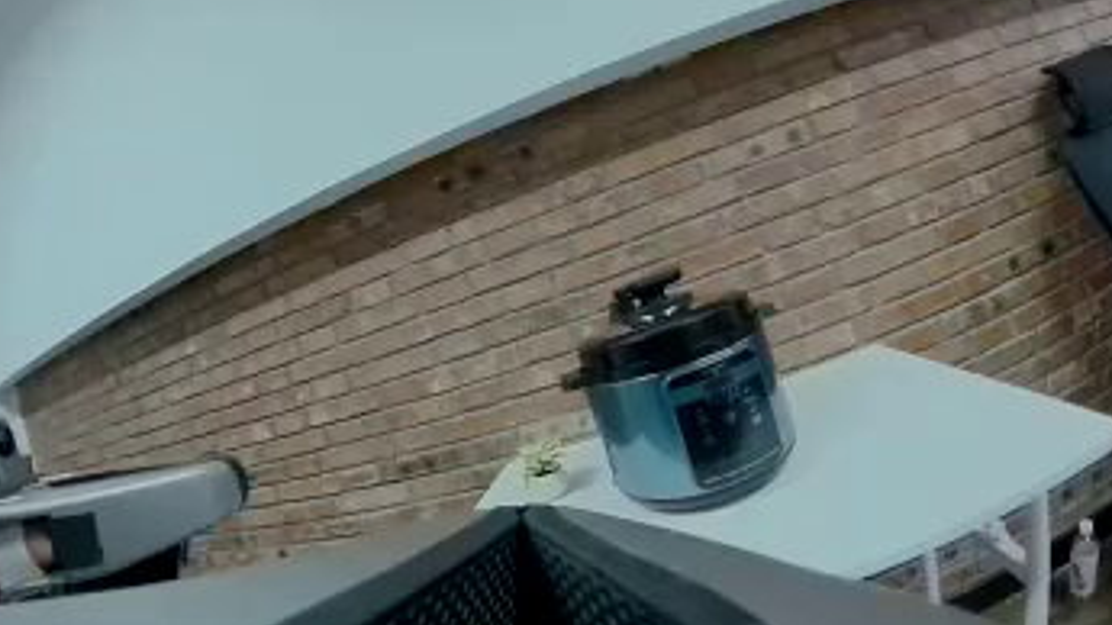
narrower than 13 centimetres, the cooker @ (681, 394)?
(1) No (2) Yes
(1) No
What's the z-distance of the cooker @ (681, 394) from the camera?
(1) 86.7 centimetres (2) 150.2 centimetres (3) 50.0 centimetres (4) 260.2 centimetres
(3) 50.0 centimetres
